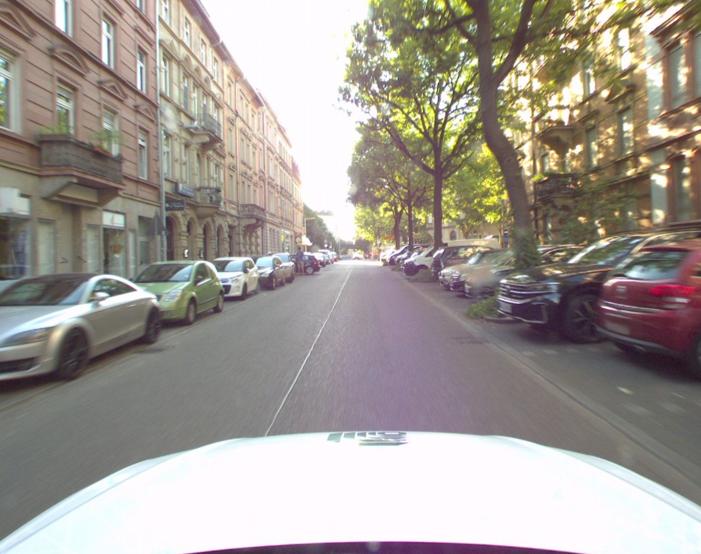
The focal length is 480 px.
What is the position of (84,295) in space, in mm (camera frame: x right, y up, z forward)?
(-3888, -258, 7181)

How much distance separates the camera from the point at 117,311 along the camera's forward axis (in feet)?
25.4

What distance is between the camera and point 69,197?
15113 millimetres

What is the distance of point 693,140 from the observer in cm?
1467

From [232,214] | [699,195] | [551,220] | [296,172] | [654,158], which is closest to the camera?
[699,195]

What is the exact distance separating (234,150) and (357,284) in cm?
1917

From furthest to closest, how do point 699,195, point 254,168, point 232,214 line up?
point 254,168 > point 232,214 > point 699,195

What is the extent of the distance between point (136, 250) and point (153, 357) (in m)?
13.9

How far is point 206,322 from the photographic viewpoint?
11.5m

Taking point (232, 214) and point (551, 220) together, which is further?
point (232, 214)

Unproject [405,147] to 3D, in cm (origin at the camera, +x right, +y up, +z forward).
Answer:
(300, 702, 2599)

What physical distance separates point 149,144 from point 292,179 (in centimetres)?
4538

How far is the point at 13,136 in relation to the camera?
12.9 metres

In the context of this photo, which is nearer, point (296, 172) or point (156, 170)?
point (156, 170)

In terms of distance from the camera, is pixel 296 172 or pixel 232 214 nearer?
pixel 232 214

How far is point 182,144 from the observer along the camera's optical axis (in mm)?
25355

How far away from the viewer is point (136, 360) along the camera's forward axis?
24.6 feet

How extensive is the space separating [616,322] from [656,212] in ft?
44.6

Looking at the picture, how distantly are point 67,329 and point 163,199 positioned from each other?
16715mm

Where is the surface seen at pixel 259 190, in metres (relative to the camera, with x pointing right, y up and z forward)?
(-8.46, 7.98, 44.55)

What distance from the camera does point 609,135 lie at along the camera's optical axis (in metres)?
19.9

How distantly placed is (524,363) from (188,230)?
24.1m

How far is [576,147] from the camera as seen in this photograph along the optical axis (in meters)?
23.1
